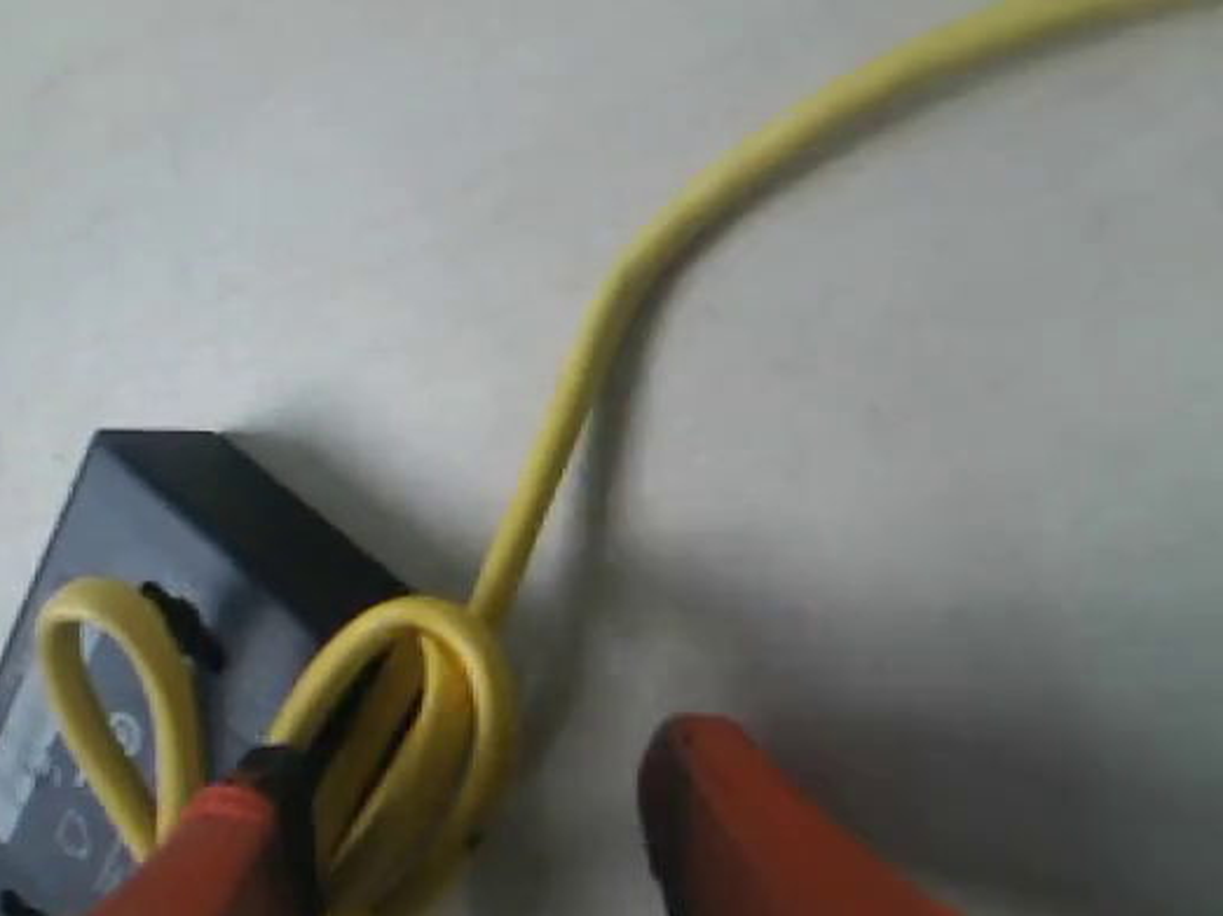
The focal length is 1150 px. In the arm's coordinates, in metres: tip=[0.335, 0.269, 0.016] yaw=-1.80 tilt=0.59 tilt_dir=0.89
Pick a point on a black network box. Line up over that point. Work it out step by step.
Black network box: at (212, 535)
Spot straight below the gripper: (613, 755)
Gap right in the image ≈ -0.046 m
Gap up in the image ≈ 0.027 m
Image right, in the arm's axes = (cos(yaw), sin(yaw)) = (cos(-1.80), sin(-1.80)) = (-0.227, -0.974)
Image up, in the arm's axes = (-sin(yaw), cos(yaw)) = (0.974, -0.227)
Move = gap right × image right + gap up × image up = -0.046 × (-0.227, -0.974) + 0.027 × (0.974, -0.227) = (0.037, 0.039) m
Target = tip + move = (0.335, 0.269) + (0.037, 0.039) = (0.372, 0.308) m
Length of the move = √(0.037² + 0.039²) = 0.054 m
Already lined up (within 0.02 m)? 0.054 ≥ 0.02, so no
